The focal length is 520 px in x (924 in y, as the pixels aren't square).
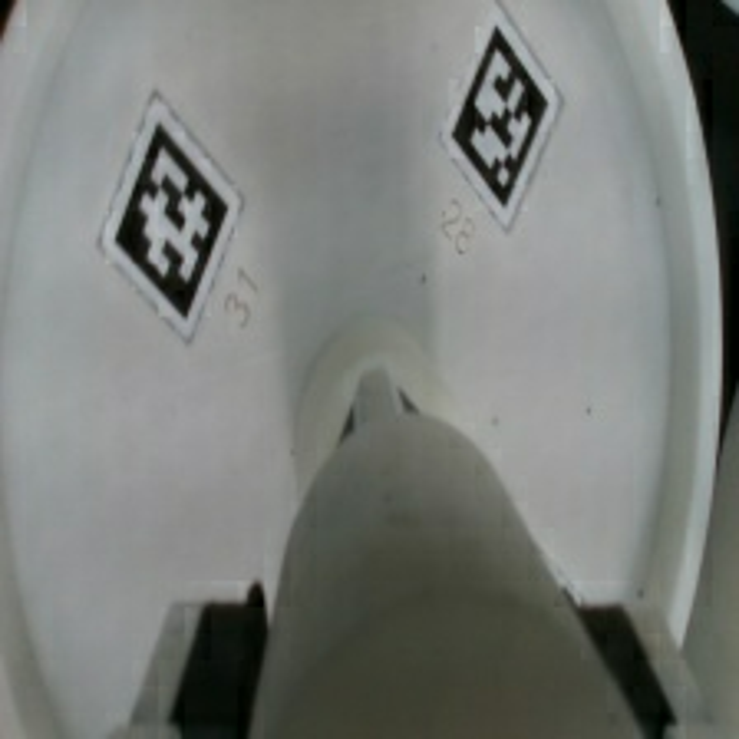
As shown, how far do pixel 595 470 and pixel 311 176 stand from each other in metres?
0.100

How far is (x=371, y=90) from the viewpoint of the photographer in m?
0.136

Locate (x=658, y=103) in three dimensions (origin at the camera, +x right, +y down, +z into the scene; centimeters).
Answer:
(7.7, -4.0, 14.3)

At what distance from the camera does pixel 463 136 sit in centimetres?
14.2

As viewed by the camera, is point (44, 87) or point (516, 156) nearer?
point (44, 87)

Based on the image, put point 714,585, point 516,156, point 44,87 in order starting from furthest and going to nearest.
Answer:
1. point 714,585
2. point 516,156
3. point 44,87

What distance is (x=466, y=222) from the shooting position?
0.478 ft

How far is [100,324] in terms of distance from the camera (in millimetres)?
132

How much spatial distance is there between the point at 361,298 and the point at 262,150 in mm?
34

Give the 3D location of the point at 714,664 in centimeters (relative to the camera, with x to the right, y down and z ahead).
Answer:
(10.7, 5.3, 16.4)

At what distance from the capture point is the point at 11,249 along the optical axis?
12.6cm

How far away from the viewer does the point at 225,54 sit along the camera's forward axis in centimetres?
12.9

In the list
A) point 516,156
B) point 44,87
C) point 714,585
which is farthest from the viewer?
point 714,585

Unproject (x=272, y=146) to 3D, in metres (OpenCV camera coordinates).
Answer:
(-0.026, -0.031, 0.134)

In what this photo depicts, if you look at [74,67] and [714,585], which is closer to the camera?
[74,67]

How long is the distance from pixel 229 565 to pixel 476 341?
0.258 feet

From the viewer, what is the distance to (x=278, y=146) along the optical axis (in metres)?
0.134

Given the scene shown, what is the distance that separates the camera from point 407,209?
0.142 metres

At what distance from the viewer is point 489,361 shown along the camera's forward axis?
15.2 centimetres

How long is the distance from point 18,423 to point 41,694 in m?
0.042

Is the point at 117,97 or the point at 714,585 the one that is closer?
the point at 117,97

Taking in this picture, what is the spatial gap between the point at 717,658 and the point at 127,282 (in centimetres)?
18.4

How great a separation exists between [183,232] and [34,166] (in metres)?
0.034
